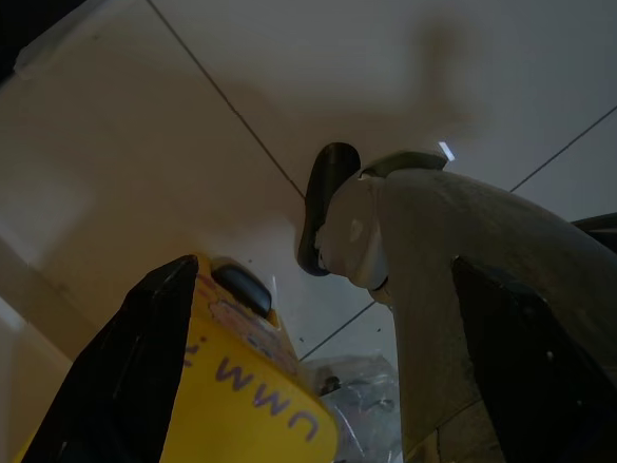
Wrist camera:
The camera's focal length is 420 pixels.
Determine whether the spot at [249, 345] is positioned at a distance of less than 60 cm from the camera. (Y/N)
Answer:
Y
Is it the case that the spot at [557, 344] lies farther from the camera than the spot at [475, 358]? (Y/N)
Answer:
N
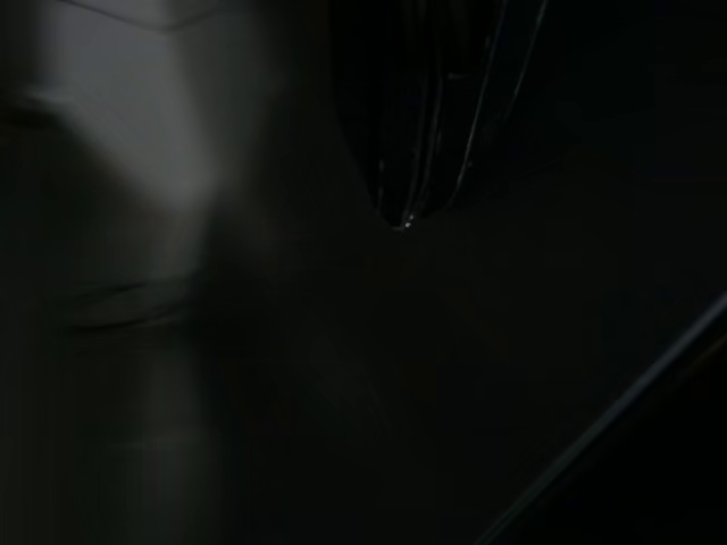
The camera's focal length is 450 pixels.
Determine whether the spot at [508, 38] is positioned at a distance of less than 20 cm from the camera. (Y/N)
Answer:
Y
